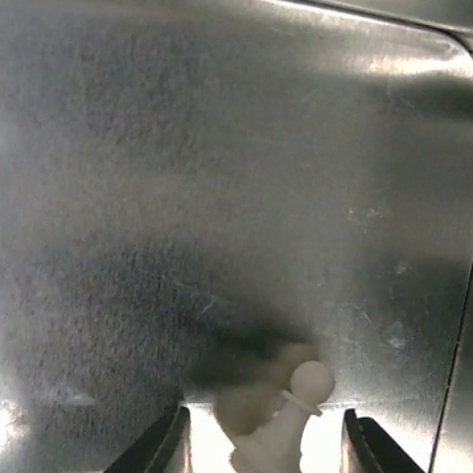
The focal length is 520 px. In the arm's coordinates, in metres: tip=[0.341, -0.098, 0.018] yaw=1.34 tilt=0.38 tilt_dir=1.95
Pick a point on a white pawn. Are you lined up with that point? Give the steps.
White pawn: pixel (267, 456)
Spot straight below the gripper: (260, 430)
Gap right in the picture ≈ 0.001 m
Gap up in the picture ≈ -0.006 m
Picture right, in the arm's axes = (cos(yaw), sin(yaw)) = (cos(1.34), sin(1.34)) = (0.229, 0.973)
Picture up, in the arm's axes = (-sin(yaw), cos(yaw)) = (-0.973, 0.229)
Move = gap right × picture right + gap up × picture up = 0.001 × (0.229, 0.973) + (-0.006) × (-0.973, 0.229) = (0.006, 0.000) m
Target = tip + move = (0.341, -0.098) + (0.006, 0.000) = (0.347, -0.098) m
Length of the move = √(0.006² + 0.000²) = 0.006 m
Lined up (within 0.02 m)? 0.006 < 0.02, so yes
